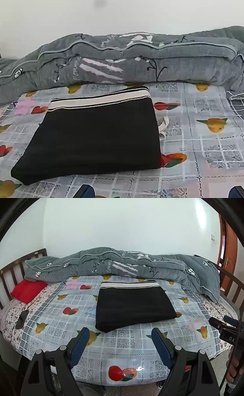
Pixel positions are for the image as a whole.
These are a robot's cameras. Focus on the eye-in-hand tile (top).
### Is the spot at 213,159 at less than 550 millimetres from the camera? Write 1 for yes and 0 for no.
1

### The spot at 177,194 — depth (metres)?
It's roughly 0.249 metres from the lens.

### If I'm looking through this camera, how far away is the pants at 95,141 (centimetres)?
Roughly 38.7 centimetres from the viewpoint.

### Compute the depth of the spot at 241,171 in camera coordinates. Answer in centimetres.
The depth is 25.3 centimetres.

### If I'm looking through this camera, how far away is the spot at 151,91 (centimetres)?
Its depth is about 62.0 centimetres.

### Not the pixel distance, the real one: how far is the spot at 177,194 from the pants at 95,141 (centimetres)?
I get 21.2 centimetres.

